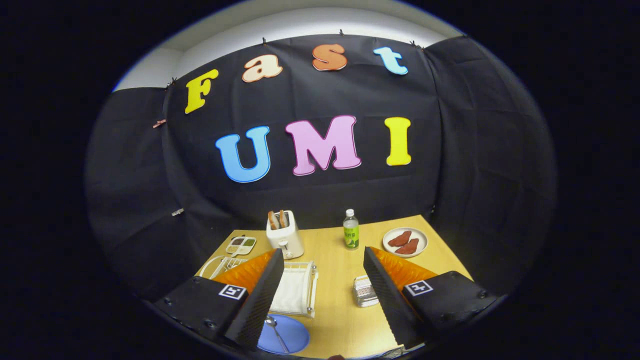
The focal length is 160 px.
> Along the viewing direction, how far away is the rack @ (295, 290)? No need to be exact. Tell me briefly.
Estimated at 18 in.
> Find out if the spot at (223, 264) is farther than 8.7 in from the camera
(Y/N)
Y
> The table @ (336, 300) — depth? No need to be exact. Tell me briefly.
Roughly 16 in from the viewpoint.
> What's the as-the-crow-flies distance from the table @ (336, 300) to the rack @ (295, 290)? No need to be exact. Tell me briefly.
About 6 in, straight-line.
